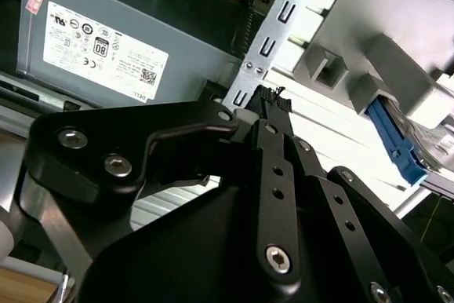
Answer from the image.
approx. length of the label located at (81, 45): 7.8 cm
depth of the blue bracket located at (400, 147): 26.8 cm
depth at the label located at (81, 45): 20.1 cm
